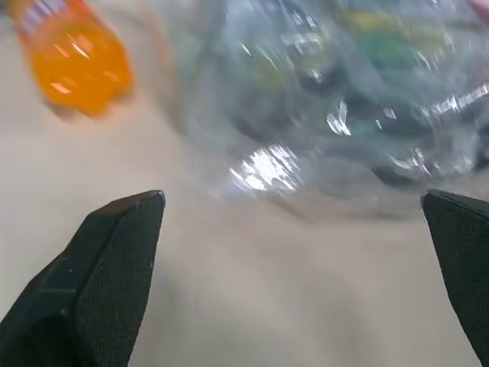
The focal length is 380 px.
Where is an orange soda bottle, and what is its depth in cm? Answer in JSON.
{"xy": [77, 57], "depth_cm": 23.3}
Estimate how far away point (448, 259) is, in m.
0.088
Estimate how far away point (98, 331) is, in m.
0.063
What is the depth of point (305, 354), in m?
0.149
